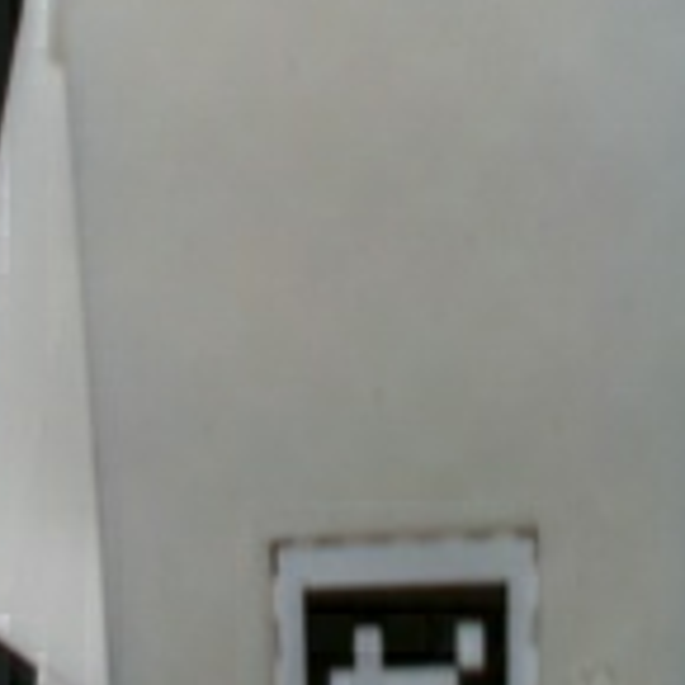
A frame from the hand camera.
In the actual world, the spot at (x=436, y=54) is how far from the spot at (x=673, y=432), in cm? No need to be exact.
About 3 cm apart.
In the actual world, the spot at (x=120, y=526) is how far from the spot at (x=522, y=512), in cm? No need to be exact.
About 4 cm apart.
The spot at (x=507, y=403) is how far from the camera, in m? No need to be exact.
0.07 m or so.
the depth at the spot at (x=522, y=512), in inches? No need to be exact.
The spot at (x=522, y=512) sits about 3 in away.
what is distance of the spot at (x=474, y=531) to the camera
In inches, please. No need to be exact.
Somewhere near 3 in.
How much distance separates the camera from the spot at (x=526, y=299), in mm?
65 mm from the camera.
